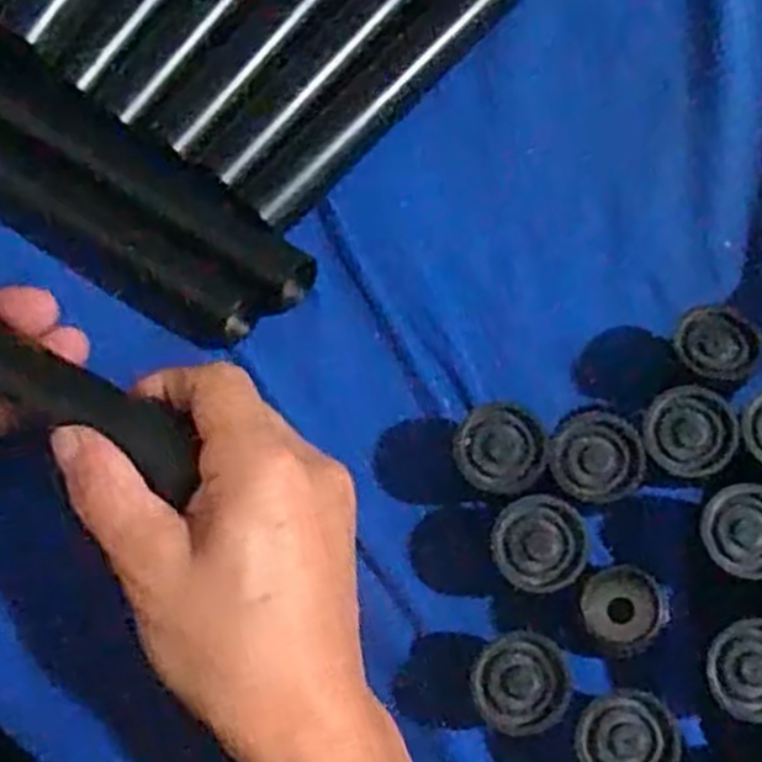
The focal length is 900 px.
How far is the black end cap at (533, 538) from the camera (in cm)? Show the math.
Edge pixels: (539, 494), (539, 595)
True size ≈ 3.9 cm
Apparent size = 595 − 494 = 101 px
Distance = focal length × true size ÷ apparent size = 900 × 3.9 ÷ 101 = 34.8 cm
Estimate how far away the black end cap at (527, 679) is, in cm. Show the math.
Edge pixels: (519, 632), (519, 738)
True size ≈ 3.9 cm
Apparent size = 738 − 632 = 106 px
Distance = focal length × true size ÷ apparent size = 900 × 3.9 ÷ 106 = 33.1 cm
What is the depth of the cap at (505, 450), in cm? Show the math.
Edge pixels: (498, 403), (498, 497)
True size ≈ 3.7 cm
Apparent size = 497 − 403 = 94 px
Distance = focal length × true size ÷ apparent size = 900 × 3.7 ÷ 94 = 35.4 cm
